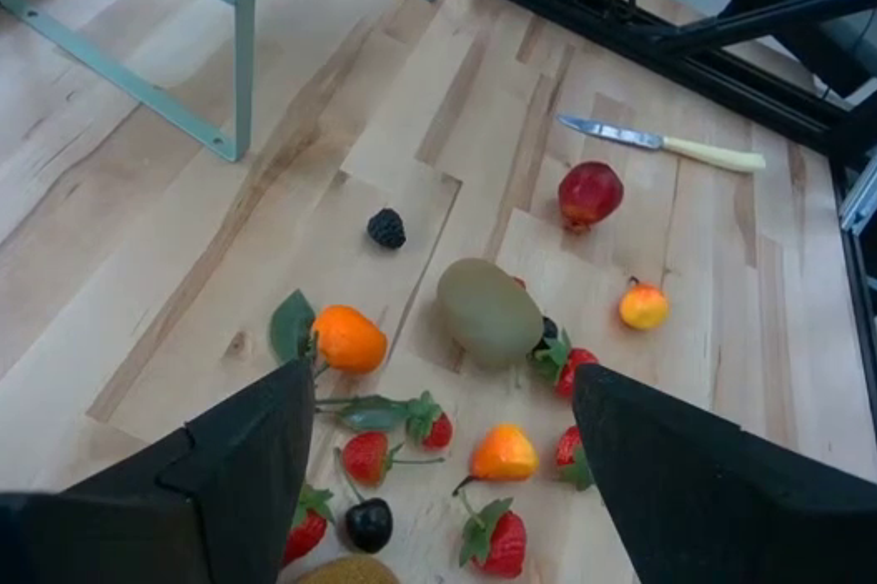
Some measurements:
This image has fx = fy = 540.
Q: Is it wrong to say the bumpy black berry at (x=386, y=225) isn't to the left of the fruit at (x=589, y=187)?
A: yes
Q: If the bumpy black berry were turned to face the fruit at (x=589, y=187), would it be facing to the right or left in the photo?
A: right
